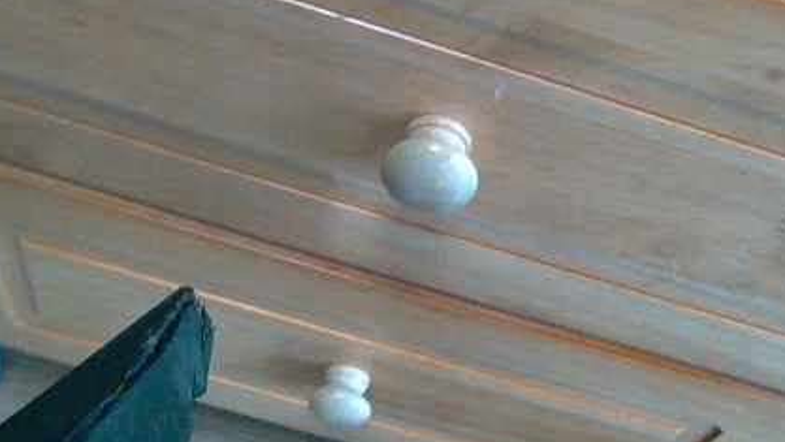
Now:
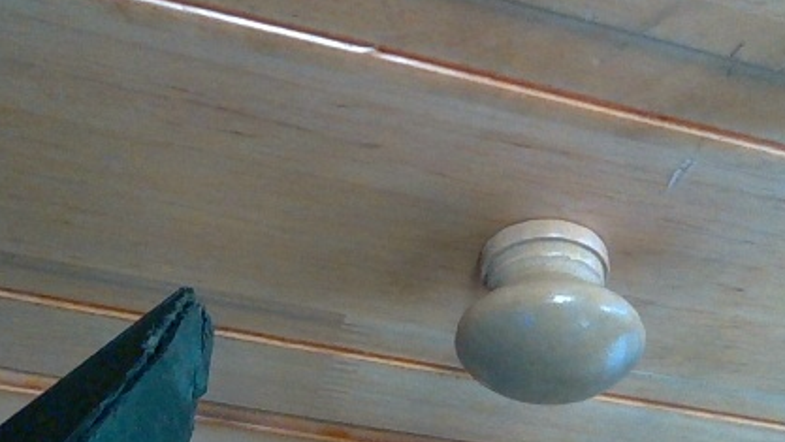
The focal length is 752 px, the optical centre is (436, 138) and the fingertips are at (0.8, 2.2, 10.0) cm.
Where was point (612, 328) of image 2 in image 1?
[456, 167]
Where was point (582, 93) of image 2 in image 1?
[442, 43]
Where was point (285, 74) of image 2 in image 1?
[301, 25]
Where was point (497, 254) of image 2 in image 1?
[408, 131]
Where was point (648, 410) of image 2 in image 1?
[522, 264]
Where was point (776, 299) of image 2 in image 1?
[572, 178]
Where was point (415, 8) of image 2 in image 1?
out of view
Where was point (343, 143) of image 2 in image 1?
[329, 63]
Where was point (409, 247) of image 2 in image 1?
[365, 127]
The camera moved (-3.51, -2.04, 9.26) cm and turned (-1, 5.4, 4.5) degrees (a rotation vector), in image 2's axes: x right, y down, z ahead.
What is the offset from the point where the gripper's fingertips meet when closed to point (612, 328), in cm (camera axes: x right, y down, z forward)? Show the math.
Match in image 1: (456, 167)
Lens distortion: small
Without the rotation = (456, 167) rotated by (1, -5.4, -4.5) degrees = (387, 155)
Parallax in x = 387 - 612 = -225 px
Pixels from centre = 387 - 436 = -49 px
Depth = (focal length * move right - pixels from centre * move ahead) / parallax = (752 * (-3.51) - (-49) * 9.26) / (-225) = (-2639.52 - (-453.74)) / (-225) = -2185.78 / (-225) = 9.7 cm
Right of the camera = (x - centre x) * depth / focal length = (612 - 436) * 9.7 / 752 = 2.3 cm
Down from the camera = (y - centre y) * depth / focal length = (328 - 138) * 9.7 / 752 = 2.5 cm
Offset = (right, down, depth) - fingertips = (2.3, 2.5, 9.7) - (0.8, 2.2, 10.0) = (1.5, 0.3, -0.3) cm
Is that point where the fingertips would close? yes
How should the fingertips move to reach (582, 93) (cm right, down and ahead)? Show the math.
Match in image 1: (442, 43)
Lens distortion: small
Without the rotation = (442, 43) rotated by (1, -5.4, -4.5) degrees = (363, 32)
Parallax in x = 363 - 582 = -219 px
Pixels from centre = 363 - 436 = -73 px
Depth = (focal length * move right - pixels from centre * move ahead) / parallax = (752 * (-3.51) - (-73) * 9.26) / (-219) = (-2639.52 - (-675.98)) / (-219) = -1963.54 / (-219) = 9.0 cm
Right of the camera = (x - centre x) * depth / focal length = (582 - 436) * 9.0 / 752 = 1.7 cm
Down from the camera = (y - centre y) * depth / focal length = (93 - 138) * 9.0 / 752 = -0.5 cm
Offset = (right, down, depth) - fingertips = (1.7, -0.5, 9.0) - (0.8, 2.2, 10.0) = (0.9, -2.7, -1.0) cm
Is that point where the fingertips would close? no
